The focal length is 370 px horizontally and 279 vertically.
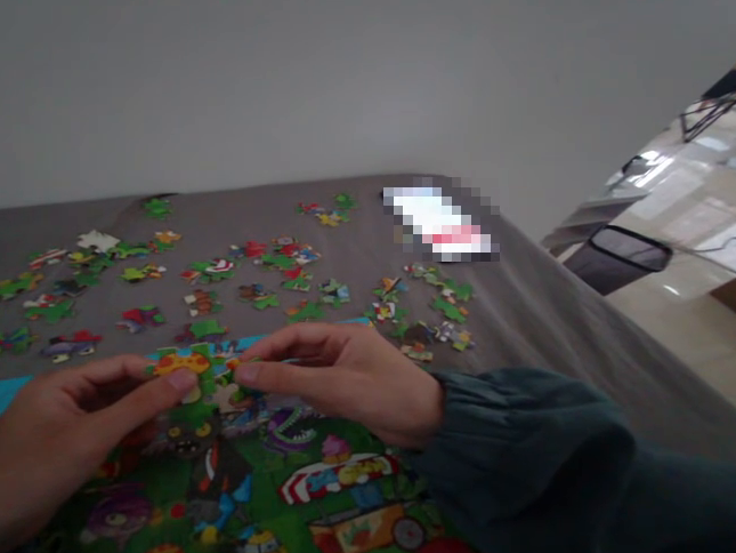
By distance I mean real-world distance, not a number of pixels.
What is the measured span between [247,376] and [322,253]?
21.8cm

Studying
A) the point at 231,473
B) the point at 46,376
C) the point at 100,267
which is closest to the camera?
the point at 46,376

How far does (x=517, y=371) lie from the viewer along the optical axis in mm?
254

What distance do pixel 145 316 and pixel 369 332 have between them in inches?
7.70

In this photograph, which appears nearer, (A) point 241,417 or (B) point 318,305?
(A) point 241,417

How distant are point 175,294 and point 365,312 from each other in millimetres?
176

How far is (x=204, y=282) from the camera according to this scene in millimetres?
322

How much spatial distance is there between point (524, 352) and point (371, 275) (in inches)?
6.32

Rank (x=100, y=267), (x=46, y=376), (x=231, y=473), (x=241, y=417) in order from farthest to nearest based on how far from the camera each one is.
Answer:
(x=100, y=267), (x=241, y=417), (x=231, y=473), (x=46, y=376)

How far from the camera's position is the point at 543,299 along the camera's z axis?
40.7 cm

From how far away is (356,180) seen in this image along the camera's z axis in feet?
1.619

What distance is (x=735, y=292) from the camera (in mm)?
1722

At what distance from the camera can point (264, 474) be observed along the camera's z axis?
22.4 cm

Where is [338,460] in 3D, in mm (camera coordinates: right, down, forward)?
(-20, 162, 244)

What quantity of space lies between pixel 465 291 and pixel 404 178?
9.23 inches

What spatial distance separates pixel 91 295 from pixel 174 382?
180mm

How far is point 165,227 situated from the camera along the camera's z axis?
363 mm

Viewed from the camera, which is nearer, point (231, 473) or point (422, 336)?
point (231, 473)

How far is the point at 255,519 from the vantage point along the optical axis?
20.8 cm

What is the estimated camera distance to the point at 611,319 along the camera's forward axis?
40.7 centimetres

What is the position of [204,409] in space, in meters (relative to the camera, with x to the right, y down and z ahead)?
(-0.091, 0.099, 0.193)

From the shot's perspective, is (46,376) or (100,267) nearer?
(46,376)

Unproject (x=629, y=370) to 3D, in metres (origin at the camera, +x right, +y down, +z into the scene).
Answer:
(0.220, 0.107, 0.364)
